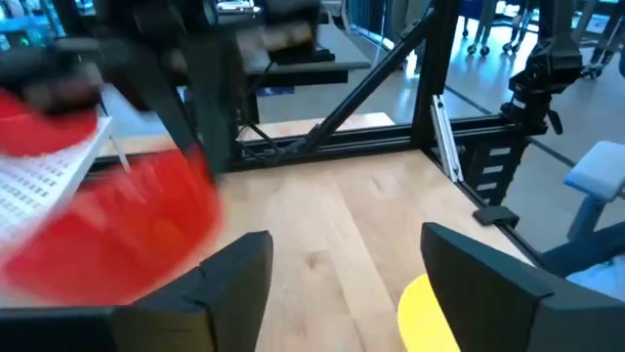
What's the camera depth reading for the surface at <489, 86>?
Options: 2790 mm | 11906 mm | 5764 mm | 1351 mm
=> 2790 mm
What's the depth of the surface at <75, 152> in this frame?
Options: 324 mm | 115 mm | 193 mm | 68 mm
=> 324 mm
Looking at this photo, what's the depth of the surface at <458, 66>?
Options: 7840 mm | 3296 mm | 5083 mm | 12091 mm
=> 3296 mm
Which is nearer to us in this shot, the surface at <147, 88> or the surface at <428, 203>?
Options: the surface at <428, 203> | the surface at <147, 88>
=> the surface at <147, 88>
